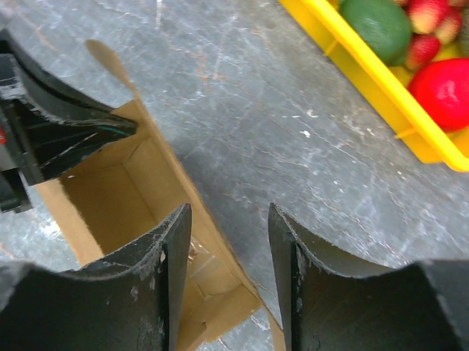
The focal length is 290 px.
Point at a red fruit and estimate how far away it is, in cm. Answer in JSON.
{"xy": [427, 14], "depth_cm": 28.1}
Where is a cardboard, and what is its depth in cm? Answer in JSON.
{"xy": [119, 193], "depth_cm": 28.0}
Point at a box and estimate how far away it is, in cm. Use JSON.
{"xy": [382, 84], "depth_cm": 27.7}
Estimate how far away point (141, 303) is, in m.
0.066
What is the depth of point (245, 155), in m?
0.321
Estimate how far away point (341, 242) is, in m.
0.317
